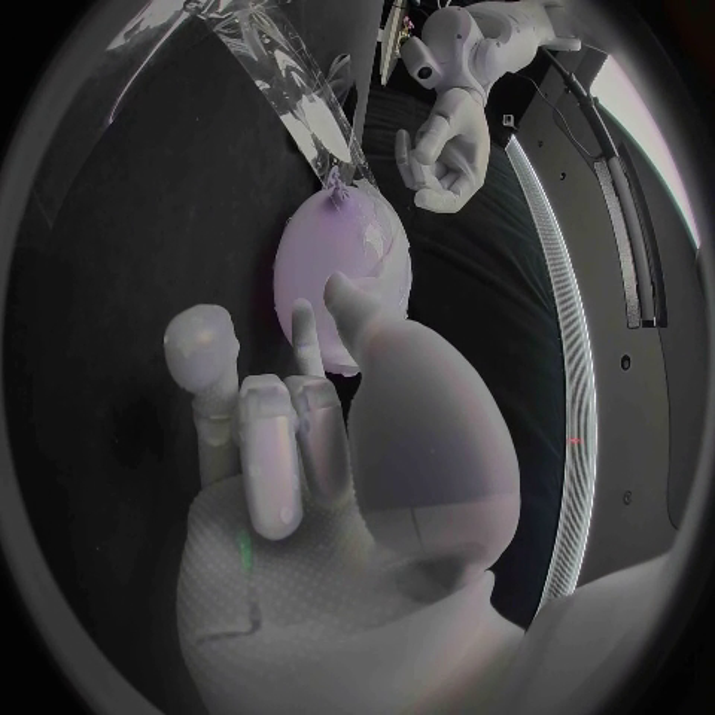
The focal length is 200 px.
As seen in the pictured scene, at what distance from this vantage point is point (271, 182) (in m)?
0.145

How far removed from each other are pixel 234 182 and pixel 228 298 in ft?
0.229

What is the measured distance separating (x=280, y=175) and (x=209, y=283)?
112mm

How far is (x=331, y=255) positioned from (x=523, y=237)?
1.852m

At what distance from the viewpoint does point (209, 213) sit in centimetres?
9.2

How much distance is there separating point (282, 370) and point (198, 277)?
0.214 m

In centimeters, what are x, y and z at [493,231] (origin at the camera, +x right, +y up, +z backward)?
(97.7, 69.5, -108.5)

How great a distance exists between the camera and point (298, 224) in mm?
150

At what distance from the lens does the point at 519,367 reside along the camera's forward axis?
0.863 meters

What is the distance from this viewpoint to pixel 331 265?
0.146 meters

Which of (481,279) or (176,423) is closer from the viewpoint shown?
(176,423)

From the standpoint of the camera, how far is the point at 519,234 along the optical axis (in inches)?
45.19

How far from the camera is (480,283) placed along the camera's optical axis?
0.943 metres

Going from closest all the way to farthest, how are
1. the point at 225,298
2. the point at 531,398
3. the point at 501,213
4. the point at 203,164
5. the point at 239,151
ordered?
the point at 203,164
the point at 239,151
the point at 225,298
the point at 531,398
the point at 501,213

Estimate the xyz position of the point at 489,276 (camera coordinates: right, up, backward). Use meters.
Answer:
(0.790, 0.374, -0.969)

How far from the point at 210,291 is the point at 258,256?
0.062m

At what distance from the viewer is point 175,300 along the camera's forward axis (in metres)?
0.086

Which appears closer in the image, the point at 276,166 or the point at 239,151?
the point at 239,151

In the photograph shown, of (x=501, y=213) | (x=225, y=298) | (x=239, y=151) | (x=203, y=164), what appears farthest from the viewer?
(x=501, y=213)

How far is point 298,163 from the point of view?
176 millimetres

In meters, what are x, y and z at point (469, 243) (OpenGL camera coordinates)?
(0.701, 0.542, -1.008)

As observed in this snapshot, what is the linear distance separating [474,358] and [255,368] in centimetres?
91.7
